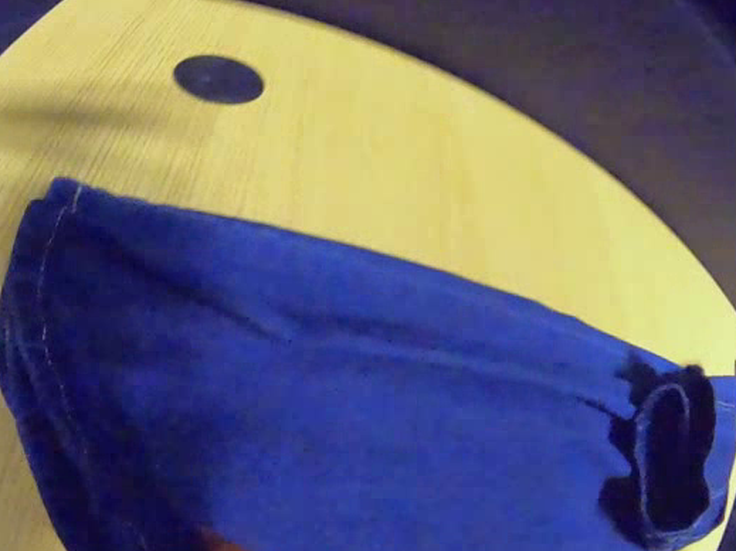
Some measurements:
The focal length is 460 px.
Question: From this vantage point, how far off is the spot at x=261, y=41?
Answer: Around 0.280 m

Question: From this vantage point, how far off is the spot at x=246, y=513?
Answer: Around 0.154 m

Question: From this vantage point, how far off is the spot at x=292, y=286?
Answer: Around 0.208 m

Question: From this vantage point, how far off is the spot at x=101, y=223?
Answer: Around 0.175 m

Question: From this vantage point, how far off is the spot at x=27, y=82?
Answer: Around 0.188 m

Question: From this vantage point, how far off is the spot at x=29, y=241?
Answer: Around 0.155 m

